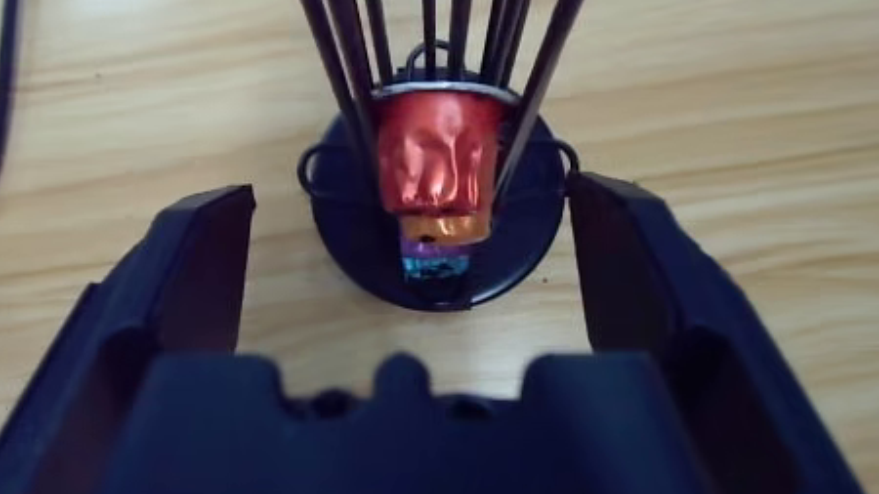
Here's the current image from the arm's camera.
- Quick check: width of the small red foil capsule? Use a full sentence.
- From the image, the width of the small red foil capsule is estimated at 2.7 cm.
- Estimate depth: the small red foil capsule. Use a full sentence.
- Measured from the camera, the small red foil capsule is 12.5 cm away.
